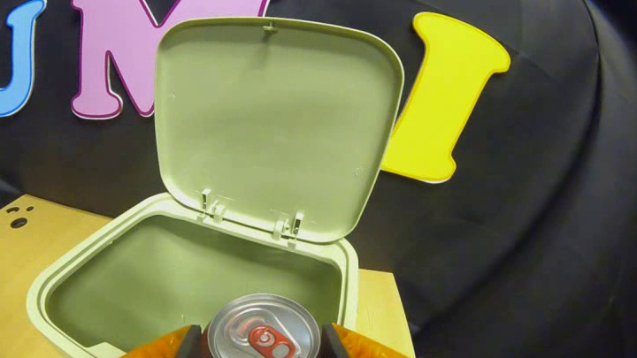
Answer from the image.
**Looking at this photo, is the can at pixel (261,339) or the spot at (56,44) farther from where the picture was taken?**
the spot at (56,44)

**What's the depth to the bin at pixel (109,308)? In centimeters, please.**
17.2 centimeters

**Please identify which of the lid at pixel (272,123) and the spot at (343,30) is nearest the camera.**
the spot at (343,30)

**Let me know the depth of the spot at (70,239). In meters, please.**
0.440 meters

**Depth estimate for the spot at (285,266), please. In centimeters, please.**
28.0 centimeters

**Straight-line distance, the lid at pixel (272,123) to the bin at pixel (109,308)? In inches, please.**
9.1 inches

